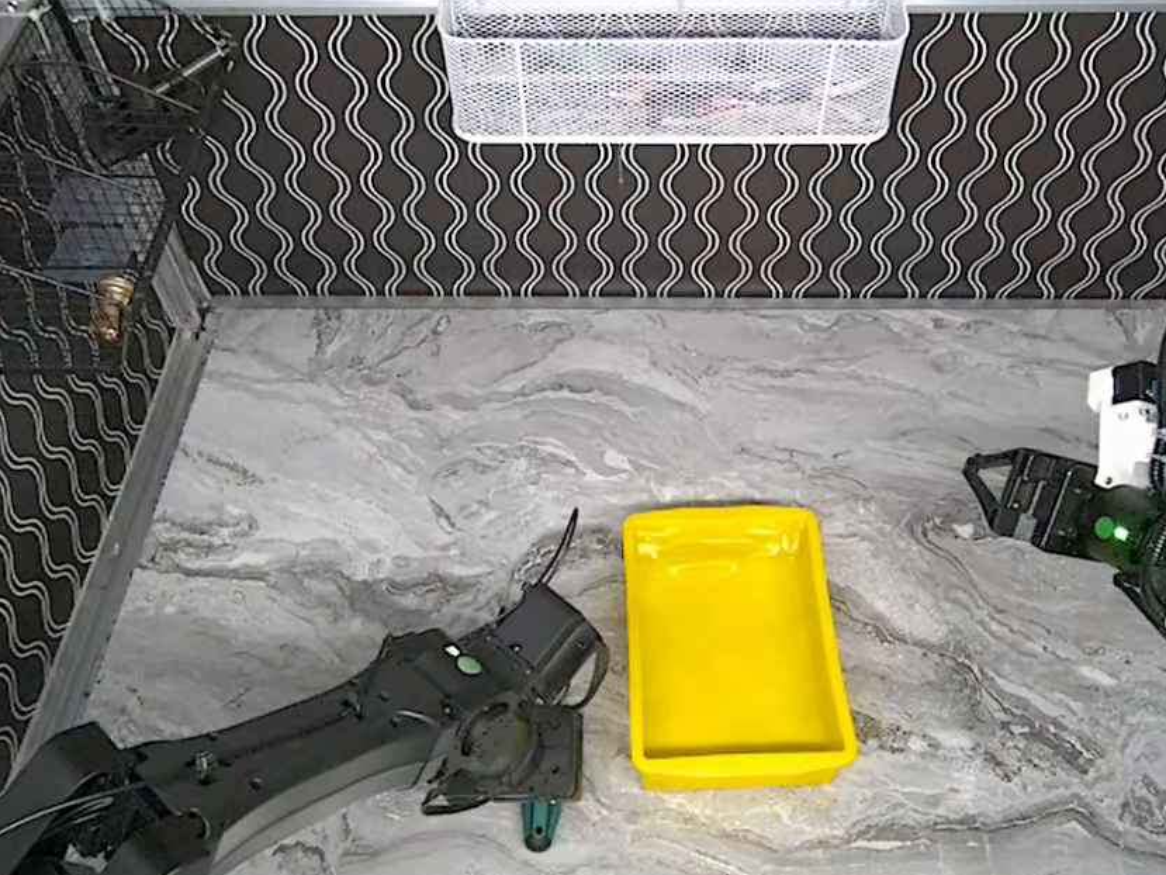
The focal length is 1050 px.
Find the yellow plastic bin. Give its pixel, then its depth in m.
(734, 654), 0.935 m
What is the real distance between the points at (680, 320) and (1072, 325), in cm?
45.3
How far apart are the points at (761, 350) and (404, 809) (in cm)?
61.8
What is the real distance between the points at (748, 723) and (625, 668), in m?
0.13
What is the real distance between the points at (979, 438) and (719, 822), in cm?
50.6
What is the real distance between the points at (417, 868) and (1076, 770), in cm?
55.5
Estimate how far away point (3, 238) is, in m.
0.94
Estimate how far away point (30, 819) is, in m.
0.42
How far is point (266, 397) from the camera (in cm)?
115.3
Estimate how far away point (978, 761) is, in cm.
89.4
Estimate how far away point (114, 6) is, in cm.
94.4
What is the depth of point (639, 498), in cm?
106.8
